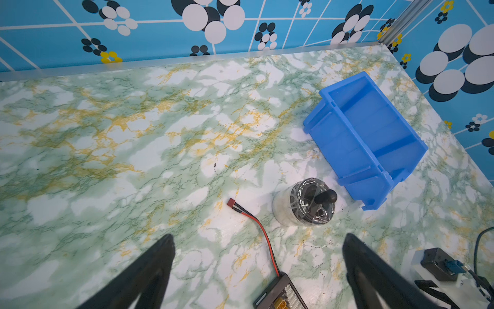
<question>How far forward must the end effector still travel before its fingertips draw even with the black lid at (304, 204)?</question>
<answer>Approx. 0.123m</answer>
<question>How far is the black lid at (304, 204) laterally from where the fingertips are?</question>
<answer>Right by 0.072m</answer>
